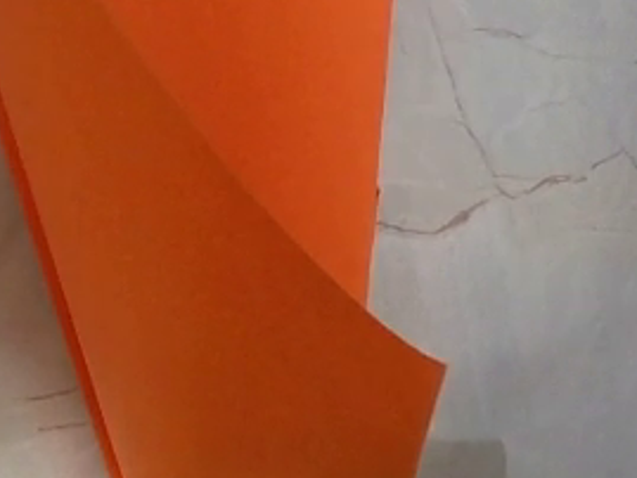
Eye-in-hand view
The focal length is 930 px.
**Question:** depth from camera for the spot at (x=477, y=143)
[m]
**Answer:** 0.155 m

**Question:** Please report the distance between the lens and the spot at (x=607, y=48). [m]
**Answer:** 0.173 m

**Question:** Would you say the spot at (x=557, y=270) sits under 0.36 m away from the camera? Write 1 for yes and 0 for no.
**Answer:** 1

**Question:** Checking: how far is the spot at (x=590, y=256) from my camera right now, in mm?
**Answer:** 179 mm

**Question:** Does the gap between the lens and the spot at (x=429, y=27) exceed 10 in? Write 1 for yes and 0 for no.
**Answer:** 0

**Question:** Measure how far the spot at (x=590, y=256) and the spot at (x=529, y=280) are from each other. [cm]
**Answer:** 1.8 cm

